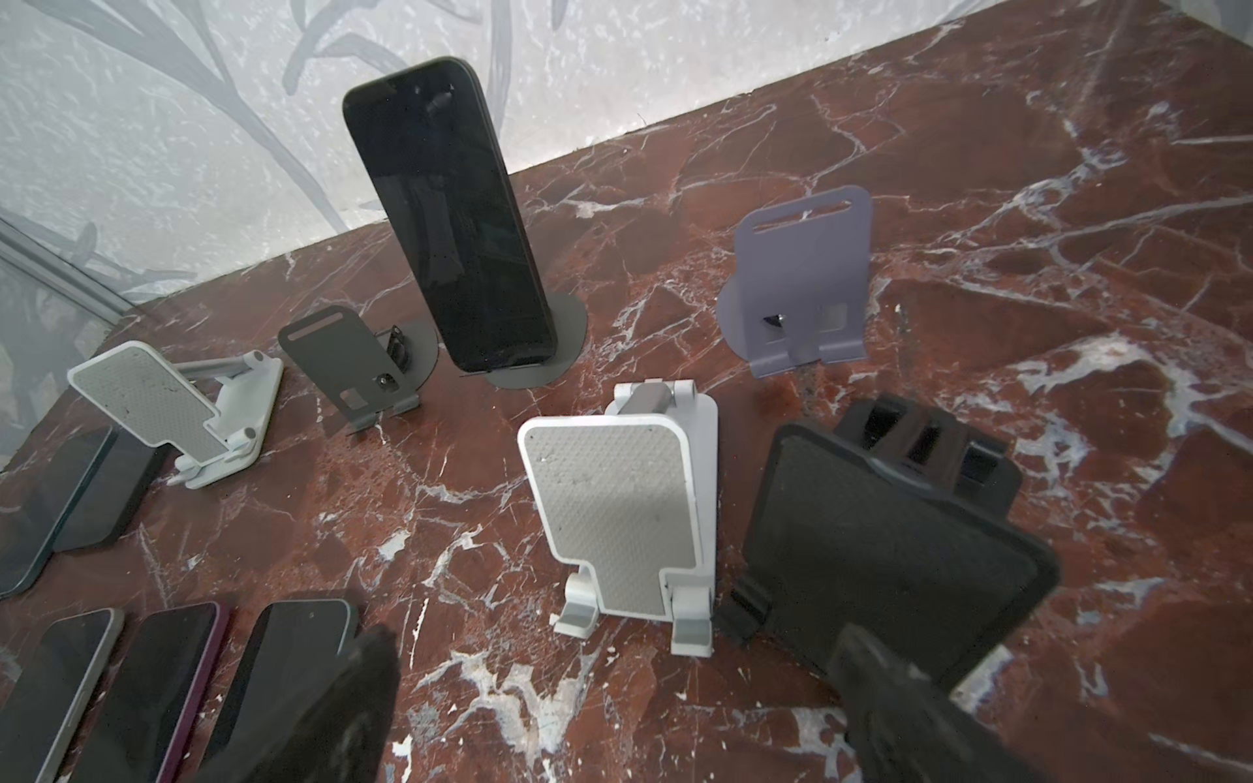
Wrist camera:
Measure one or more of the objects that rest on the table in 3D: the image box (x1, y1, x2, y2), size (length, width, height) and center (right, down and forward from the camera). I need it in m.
1. white phone stand: [518, 380, 718, 657]; [0.118, 0.068, 0.094]; [0.004, 0.035, 0.194] m
2. dark gray phone stand: [717, 186, 872, 378]; [0.090, 0.055, 0.085]; [0.077, -0.049, 0.233] m

